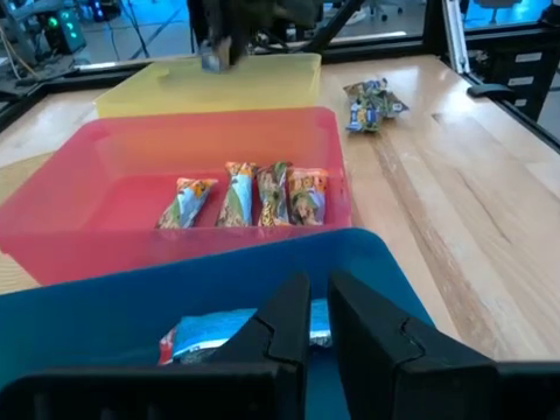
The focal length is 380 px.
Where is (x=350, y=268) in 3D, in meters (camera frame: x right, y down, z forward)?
(0.043, 0.036, 0.229)

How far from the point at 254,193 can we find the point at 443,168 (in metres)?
0.195

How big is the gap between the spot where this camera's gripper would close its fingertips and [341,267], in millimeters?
125

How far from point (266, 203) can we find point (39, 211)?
17.6 centimetres

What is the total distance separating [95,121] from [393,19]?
3.499 meters

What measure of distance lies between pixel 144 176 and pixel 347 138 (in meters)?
0.239

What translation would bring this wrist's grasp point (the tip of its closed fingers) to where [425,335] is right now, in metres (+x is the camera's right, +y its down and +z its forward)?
(0.016, 0.002, -0.043)

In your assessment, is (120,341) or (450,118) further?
(450,118)

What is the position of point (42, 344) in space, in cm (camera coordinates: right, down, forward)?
(-13.8, 7.8, 21.7)

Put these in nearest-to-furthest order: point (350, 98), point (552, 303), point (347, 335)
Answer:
point (347, 335) → point (552, 303) → point (350, 98)

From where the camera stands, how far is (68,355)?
22.4 centimetres

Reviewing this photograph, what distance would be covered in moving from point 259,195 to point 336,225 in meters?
0.127

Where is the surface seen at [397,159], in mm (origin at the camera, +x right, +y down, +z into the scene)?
(126, -55, 408)

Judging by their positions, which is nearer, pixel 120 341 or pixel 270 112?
pixel 120 341

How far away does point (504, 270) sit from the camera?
276 millimetres

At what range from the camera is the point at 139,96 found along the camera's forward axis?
0.475 metres

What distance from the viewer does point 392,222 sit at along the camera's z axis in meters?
0.329

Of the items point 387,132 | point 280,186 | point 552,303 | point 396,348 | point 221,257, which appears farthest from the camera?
point 387,132

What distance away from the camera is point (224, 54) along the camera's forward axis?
441mm

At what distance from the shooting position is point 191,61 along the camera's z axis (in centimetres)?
58.2

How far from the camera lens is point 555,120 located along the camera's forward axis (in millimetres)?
2236

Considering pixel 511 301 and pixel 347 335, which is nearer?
pixel 347 335

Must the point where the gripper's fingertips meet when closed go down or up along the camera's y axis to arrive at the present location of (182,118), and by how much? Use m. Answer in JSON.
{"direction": "up", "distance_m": 0.112}

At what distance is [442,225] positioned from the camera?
12.57 inches

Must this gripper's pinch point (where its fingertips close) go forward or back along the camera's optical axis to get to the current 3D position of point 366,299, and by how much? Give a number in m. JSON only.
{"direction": "back", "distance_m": 0.026}

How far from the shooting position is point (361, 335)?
0.075 metres

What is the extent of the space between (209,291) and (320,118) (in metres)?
0.217
